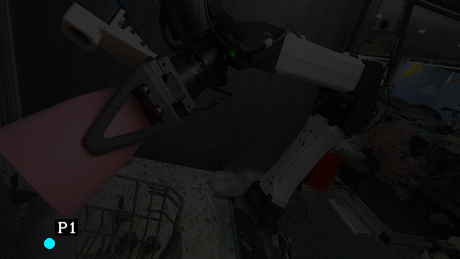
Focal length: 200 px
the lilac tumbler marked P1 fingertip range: 33.3 cm.
